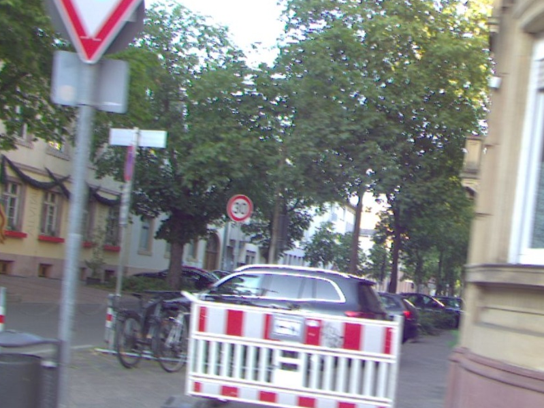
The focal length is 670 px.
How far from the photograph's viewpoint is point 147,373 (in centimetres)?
871

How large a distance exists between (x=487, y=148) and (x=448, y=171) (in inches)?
811

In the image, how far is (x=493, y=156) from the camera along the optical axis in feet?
19.5

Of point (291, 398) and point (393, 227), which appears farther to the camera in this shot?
point (393, 227)

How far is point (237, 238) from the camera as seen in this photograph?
4874 cm

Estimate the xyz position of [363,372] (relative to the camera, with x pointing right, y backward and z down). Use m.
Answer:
(1.43, -10.29, 2.54)

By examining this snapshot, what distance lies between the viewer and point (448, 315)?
3068 centimetres

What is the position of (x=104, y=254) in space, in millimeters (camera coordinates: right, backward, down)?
(-8219, -34920, 2515)

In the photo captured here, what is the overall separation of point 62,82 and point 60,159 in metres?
28.4

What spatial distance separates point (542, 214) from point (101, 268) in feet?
85.9

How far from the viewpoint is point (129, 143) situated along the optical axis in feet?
37.4

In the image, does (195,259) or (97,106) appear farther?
(195,259)

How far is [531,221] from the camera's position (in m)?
5.31

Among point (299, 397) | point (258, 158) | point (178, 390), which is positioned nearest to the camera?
point (299, 397)

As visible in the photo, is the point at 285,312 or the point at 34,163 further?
the point at 34,163

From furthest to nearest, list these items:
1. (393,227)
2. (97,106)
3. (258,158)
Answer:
(393,227) > (258,158) > (97,106)

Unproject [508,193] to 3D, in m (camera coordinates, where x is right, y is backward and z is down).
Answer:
(1.94, -5.36, -0.10)

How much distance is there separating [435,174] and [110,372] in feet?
63.4

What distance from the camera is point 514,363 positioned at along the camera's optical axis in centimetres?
460

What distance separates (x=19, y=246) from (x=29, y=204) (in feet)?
5.75

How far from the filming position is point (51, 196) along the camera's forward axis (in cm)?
3149

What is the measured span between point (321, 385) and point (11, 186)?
23353 mm

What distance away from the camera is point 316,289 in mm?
11538
